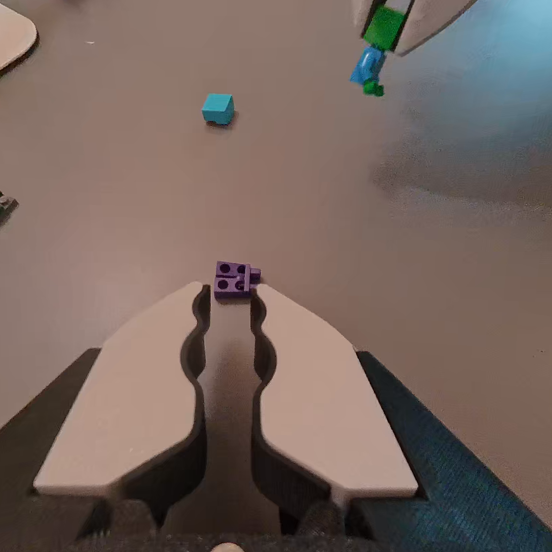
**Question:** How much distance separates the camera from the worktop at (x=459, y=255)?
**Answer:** 187 millimetres

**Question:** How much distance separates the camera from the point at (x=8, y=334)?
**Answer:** 158 millimetres

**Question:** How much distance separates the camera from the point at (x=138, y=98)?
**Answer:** 239 millimetres

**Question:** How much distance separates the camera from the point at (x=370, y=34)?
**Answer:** 168 millimetres

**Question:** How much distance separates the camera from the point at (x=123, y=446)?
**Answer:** 63 millimetres

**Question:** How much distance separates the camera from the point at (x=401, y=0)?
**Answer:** 288 millimetres

